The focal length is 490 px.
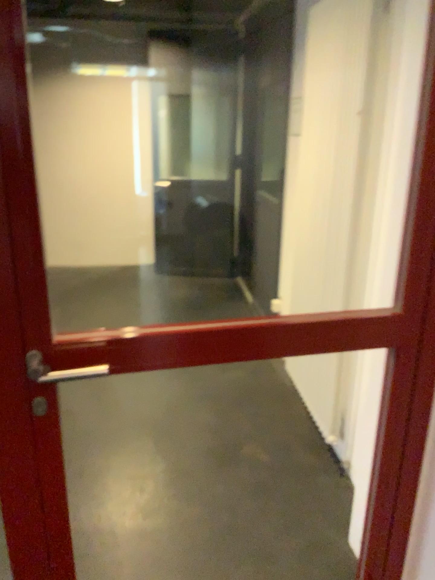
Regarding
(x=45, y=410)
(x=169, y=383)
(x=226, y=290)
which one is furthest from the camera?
(x=226, y=290)

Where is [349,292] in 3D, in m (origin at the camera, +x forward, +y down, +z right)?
(2.15, 0.04, 0.58)

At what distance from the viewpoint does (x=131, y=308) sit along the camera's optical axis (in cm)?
436

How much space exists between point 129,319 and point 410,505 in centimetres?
293

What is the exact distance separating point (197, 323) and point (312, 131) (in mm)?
1480

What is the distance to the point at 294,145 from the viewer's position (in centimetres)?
240

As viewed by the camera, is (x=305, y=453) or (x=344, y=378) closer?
(x=344, y=378)

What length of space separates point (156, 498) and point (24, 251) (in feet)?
4.98

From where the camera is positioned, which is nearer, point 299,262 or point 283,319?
point 283,319

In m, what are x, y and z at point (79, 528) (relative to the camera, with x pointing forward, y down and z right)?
(1.98, 0.99, -0.56)

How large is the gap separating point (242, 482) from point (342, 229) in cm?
125

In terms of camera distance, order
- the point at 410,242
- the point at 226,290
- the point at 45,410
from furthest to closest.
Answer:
1. the point at 226,290
2. the point at 410,242
3. the point at 45,410

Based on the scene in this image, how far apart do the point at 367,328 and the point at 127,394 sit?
209 cm

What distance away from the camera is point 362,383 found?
203 centimetres

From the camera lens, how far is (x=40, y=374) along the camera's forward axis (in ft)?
3.50

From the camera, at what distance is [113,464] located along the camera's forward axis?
2.34 m

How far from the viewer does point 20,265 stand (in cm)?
100

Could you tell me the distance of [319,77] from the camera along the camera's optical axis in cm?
217

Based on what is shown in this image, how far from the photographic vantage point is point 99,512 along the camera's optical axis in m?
2.05

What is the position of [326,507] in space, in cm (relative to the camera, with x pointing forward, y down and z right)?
(211, 96, 47)

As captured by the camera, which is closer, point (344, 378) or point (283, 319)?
point (283, 319)

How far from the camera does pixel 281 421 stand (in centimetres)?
273

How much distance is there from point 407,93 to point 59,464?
1.52 metres
